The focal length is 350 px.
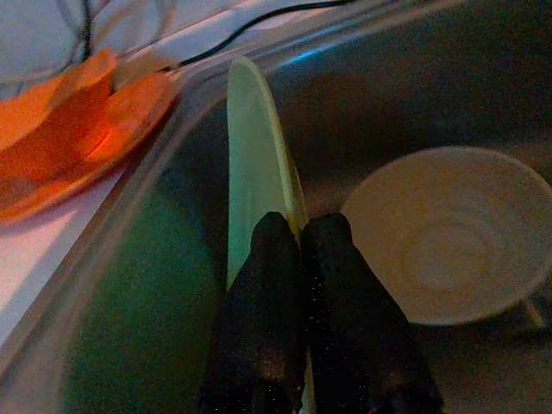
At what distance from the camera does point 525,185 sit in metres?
0.28

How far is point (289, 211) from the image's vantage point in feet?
0.32

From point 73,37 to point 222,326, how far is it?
19.95 inches

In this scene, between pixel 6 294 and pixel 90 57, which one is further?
pixel 90 57

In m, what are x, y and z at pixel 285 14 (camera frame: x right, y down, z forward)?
(0.011, -0.213, 0.389)

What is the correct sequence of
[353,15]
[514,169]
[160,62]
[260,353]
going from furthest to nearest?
[160,62]
[353,15]
[514,169]
[260,353]

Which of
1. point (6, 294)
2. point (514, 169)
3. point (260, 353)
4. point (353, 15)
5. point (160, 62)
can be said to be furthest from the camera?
point (160, 62)

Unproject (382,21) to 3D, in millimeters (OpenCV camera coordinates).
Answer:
(97, -167, 315)

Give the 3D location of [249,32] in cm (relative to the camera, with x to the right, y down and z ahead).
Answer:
(-3.2, -20.5, 41.3)

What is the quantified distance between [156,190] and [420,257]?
0.24 m

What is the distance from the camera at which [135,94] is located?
381mm

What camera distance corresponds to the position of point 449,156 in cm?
33.3

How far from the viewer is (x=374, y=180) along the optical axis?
0.36m

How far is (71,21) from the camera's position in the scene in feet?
1.39

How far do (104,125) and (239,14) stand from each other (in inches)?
7.94

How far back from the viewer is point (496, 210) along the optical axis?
30.3 centimetres

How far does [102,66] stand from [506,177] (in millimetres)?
399

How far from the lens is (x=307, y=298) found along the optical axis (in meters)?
0.07

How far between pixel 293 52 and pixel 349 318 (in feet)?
1.09

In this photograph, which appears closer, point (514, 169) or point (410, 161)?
point (514, 169)

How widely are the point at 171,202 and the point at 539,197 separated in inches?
11.48

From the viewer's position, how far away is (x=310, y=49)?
33.8 cm

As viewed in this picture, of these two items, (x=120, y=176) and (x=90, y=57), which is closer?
(x=120, y=176)
